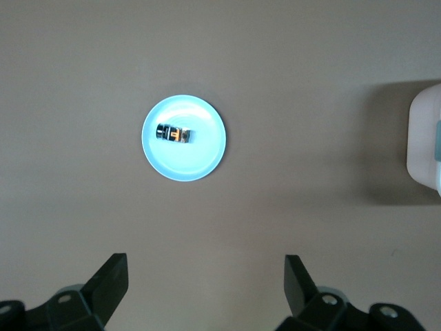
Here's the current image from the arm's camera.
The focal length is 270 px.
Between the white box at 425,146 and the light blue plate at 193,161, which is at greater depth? the light blue plate
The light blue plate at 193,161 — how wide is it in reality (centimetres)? 18.5 centimetres
